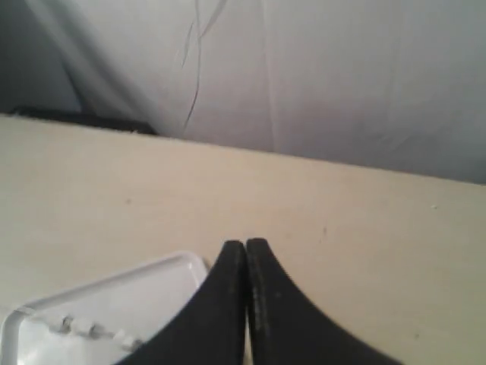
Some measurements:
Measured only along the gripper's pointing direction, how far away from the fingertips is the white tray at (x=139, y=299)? About 31.0 centimeters
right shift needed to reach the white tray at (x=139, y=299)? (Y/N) N
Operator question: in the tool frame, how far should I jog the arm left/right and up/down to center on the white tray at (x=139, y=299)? Left by 13.5 centimeters, down by 26.8 centimeters
